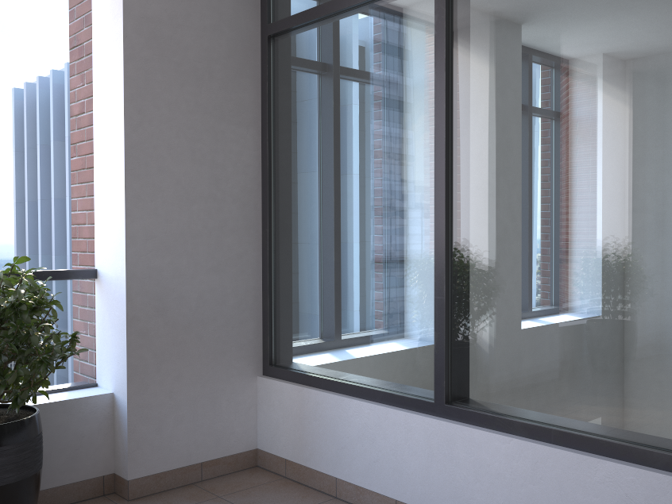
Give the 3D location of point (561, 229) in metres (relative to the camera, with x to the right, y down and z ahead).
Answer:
(0.82, -0.08, 2.54)

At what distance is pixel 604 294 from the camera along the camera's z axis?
2416 mm

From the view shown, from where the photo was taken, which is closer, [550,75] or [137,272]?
[550,75]

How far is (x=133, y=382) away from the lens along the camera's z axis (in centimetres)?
340

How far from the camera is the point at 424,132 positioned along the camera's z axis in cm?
302

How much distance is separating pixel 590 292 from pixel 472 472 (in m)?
0.88

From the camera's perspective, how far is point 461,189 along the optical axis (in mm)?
2877

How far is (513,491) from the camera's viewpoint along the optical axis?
2634 mm

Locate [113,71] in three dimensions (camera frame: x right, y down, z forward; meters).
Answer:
(-1.07, -0.87, 3.43)

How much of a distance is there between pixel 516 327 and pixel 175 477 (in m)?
1.93

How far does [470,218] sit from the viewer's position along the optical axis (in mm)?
2845

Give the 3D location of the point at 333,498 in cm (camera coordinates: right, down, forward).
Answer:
(-1, 119, 340)

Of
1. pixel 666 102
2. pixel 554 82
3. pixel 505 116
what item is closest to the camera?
pixel 666 102

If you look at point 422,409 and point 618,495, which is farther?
point 422,409

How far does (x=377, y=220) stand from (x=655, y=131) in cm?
132

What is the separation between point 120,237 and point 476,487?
199 centimetres

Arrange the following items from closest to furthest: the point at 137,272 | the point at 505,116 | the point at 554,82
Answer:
the point at 554,82
the point at 505,116
the point at 137,272

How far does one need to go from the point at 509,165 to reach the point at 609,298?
64 centimetres

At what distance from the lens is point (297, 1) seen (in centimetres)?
366

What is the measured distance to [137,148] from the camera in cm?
340

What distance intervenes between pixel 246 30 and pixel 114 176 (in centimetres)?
108

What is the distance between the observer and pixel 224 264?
373 centimetres

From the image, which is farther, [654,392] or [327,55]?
[327,55]
